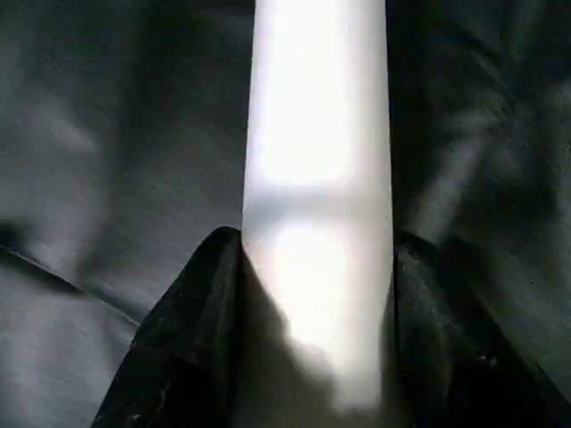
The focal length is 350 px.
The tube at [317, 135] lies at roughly 9cm from the camera.
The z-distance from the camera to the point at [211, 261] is 8cm.
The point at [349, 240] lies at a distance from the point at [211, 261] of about 3cm.
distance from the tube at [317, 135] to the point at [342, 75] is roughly 2cm
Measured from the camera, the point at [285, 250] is 8cm away.
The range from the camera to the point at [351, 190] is 8cm.
